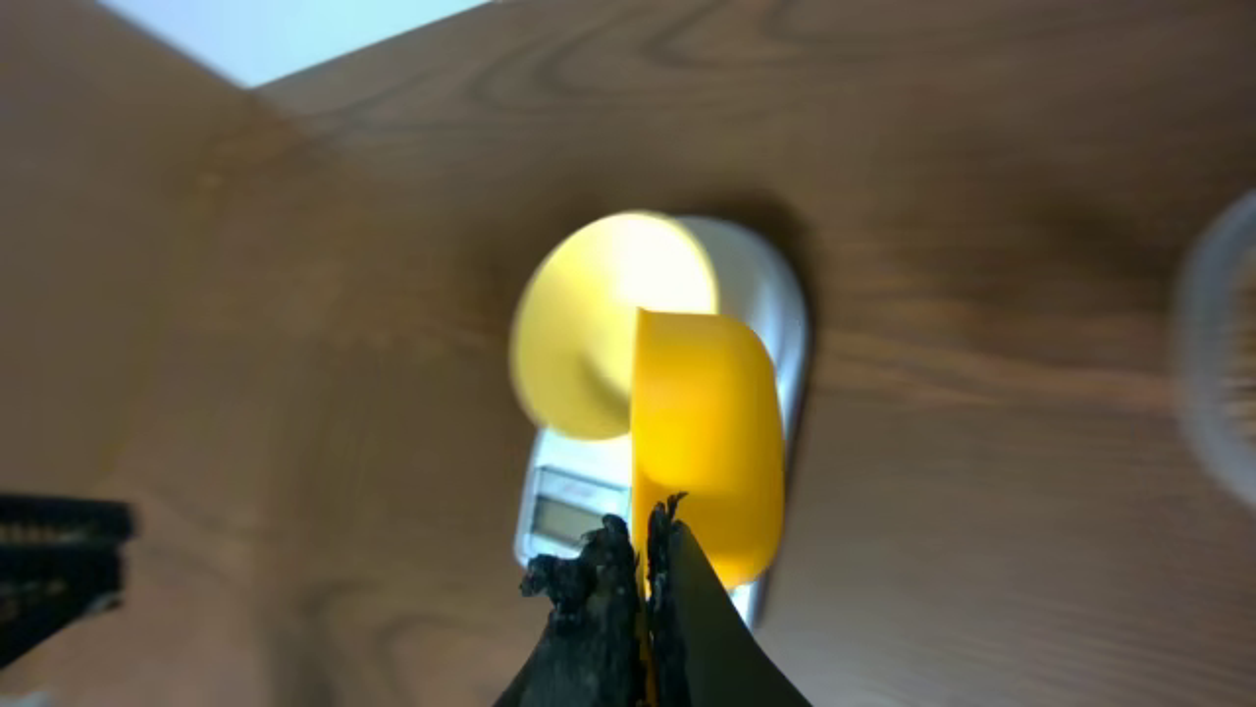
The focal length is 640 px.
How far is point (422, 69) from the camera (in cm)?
64.4
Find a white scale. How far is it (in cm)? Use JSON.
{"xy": [577, 488], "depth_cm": 37.6}
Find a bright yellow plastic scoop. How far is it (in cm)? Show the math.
Pixel: (709, 448)
Endpoints: (634, 448), (782, 448)
Span in the image = 782 - 634 = 148 px
Physical span ≈ 2.7 cm
Depth = focal length * physical span / span in the image = 640 * 2.7 / 148 = 11.7 cm
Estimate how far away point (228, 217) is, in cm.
81.4
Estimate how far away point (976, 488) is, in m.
0.284
